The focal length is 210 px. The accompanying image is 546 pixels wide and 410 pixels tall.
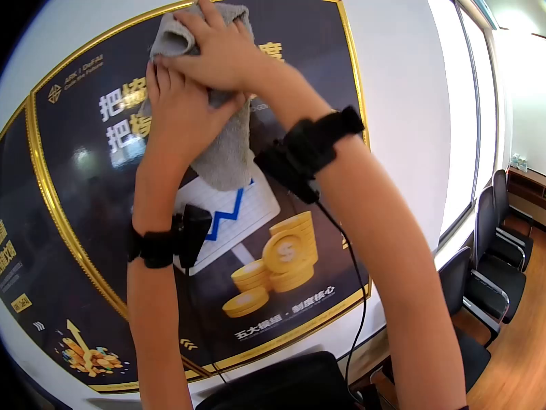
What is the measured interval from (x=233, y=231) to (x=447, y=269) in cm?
71.5

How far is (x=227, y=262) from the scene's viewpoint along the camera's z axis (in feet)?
0.992

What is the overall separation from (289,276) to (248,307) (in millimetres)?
93

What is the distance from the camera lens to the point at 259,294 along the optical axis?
0.342m

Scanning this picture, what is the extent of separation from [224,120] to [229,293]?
0.262 meters

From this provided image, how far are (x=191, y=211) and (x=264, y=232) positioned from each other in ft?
0.407

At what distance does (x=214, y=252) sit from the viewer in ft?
0.945

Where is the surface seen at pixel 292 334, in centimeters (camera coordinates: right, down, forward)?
(4.1, 31.3, 43.9)

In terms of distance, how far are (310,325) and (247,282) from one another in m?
0.242

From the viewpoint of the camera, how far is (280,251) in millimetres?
332

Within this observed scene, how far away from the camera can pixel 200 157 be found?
0.222m

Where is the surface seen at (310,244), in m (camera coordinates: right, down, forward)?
(0.064, 0.066, 0.347)

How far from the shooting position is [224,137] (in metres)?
0.220

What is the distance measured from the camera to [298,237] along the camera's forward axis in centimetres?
33.4

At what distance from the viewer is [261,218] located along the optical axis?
299 mm

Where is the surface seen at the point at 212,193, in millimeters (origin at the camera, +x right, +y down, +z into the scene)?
(-77, -14, 261)

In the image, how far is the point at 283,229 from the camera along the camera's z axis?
1.041ft
